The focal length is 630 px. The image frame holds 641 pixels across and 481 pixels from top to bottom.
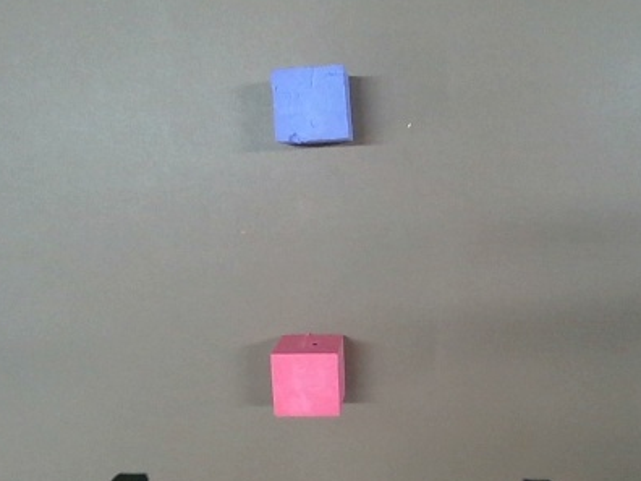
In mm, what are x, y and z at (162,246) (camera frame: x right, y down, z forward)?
(-149, 7, 614)

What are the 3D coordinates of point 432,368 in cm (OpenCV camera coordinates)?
(10.9, 12.5, 59.8)

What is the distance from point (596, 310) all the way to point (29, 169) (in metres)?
0.552

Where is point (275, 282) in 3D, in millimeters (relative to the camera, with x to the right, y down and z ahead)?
(-42, 41, 605)

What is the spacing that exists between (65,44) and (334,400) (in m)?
0.404

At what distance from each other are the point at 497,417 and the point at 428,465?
86mm

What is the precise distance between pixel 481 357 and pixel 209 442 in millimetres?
286

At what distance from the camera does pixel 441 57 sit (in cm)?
56.2

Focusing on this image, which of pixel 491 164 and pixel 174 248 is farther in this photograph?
pixel 174 248

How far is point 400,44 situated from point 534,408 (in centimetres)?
36.7

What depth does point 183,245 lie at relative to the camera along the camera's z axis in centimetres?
61.1

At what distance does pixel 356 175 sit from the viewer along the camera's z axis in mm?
584

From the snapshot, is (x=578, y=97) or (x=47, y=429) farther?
(x=47, y=429)

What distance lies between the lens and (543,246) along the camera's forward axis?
57.1 cm

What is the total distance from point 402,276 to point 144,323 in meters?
0.255

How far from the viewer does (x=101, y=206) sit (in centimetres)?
61.6

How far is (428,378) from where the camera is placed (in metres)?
0.599

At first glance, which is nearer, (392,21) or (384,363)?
(392,21)

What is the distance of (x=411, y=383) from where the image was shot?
23.68 inches

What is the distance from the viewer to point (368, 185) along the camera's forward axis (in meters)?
0.584

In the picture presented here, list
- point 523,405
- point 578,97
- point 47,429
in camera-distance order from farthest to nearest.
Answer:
point 47,429
point 523,405
point 578,97

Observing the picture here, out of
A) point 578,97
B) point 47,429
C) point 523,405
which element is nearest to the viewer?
point 578,97

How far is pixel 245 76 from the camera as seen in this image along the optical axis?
1.918ft
